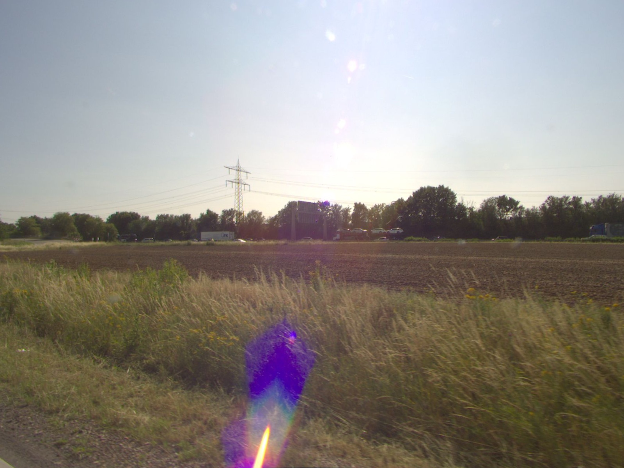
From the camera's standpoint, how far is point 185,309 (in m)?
6.57

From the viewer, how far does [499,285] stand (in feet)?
33.5

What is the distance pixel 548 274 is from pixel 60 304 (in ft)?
45.0

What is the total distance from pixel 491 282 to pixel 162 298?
861 cm

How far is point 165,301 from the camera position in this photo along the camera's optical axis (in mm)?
7133

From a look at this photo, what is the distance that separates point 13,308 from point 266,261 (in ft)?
38.1

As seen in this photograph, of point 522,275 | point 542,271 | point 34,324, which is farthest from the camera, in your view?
point 542,271

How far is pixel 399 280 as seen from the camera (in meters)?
11.4

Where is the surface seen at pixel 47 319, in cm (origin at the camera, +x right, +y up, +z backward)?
(-508, -159, -725)

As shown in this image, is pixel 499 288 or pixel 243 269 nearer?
pixel 499 288

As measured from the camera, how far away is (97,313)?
6.70 meters

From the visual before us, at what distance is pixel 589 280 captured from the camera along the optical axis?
1138 centimetres

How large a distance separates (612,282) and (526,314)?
8130 mm

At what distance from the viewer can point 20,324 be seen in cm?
725

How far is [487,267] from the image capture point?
50.6 ft

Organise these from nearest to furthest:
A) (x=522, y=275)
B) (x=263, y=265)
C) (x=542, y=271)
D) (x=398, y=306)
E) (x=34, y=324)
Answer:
(x=398, y=306) < (x=34, y=324) < (x=522, y=275) < (x=542, y=271) < (x=263, y=265)

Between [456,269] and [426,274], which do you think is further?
[456,269]

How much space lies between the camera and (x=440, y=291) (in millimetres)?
9585

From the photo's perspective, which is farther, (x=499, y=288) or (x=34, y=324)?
(x=499, y=288)

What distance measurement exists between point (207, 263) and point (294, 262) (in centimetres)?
411

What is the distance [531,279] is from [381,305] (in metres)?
7.91

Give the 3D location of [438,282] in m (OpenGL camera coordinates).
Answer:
(3.58, -1.34, -10.86)

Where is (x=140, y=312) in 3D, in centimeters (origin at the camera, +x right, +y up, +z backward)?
(-302, -134, -669)
